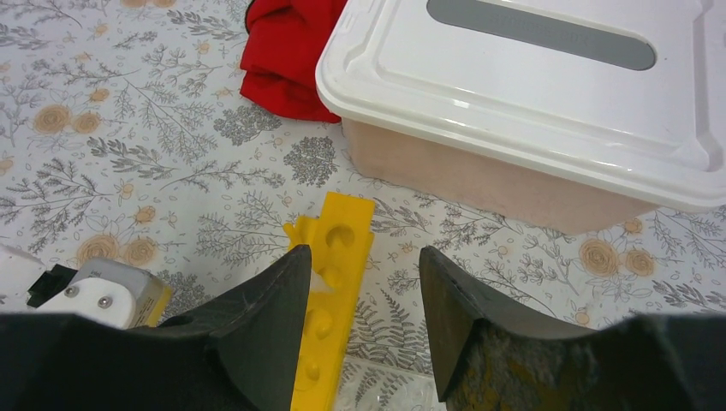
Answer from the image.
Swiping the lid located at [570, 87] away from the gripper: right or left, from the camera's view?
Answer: right
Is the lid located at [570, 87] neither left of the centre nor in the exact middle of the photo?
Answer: yes
